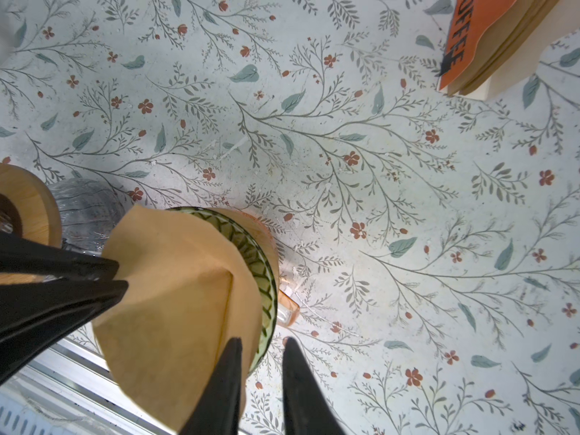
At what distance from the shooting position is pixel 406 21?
0.284 metres

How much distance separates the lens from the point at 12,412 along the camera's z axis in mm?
257

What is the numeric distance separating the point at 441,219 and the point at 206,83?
11.86 inches

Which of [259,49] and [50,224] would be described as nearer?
[50,224]

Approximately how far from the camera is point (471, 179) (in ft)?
0.958

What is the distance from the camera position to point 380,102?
284mm

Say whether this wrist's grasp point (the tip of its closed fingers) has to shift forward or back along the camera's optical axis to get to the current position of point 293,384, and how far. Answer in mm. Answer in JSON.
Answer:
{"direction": "back", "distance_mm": 23}

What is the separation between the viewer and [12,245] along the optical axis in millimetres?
78

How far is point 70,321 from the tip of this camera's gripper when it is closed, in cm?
8.4

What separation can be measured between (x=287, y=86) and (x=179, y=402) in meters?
0.280

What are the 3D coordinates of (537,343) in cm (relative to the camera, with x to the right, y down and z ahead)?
(26.5, 12.7, 30.0)

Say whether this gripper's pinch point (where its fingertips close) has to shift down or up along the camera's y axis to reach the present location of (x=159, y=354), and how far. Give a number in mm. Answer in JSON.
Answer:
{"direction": "down", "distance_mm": 19}

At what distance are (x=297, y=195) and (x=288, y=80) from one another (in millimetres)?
124

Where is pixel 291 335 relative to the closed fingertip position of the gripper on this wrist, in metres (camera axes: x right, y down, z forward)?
(0.012, 0.076, 0.186)

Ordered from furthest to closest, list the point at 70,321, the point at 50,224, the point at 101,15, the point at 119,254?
the point at 101,15 → the point at 50,224 → the point at 119,254 → the point at 70,321

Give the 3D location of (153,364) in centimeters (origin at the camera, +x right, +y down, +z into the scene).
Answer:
(-7.1, 7.1, 12.0)

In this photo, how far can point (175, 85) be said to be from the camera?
26.7 centimetres

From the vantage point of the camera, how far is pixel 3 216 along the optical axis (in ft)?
0.499

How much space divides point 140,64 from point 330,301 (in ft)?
1.106

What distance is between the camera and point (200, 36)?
26.8cm

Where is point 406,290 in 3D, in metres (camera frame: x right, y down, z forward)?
(0.127, 0.076, 0.290)

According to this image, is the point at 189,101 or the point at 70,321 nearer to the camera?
the point at 70,321

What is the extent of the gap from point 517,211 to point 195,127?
368 millimetres

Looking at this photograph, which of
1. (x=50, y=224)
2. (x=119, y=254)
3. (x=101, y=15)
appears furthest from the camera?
(x=101, y=15)

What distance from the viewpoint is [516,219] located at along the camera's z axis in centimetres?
29.6

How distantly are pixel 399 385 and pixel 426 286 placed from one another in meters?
0.107

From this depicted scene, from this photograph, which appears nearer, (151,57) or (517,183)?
(151,57)
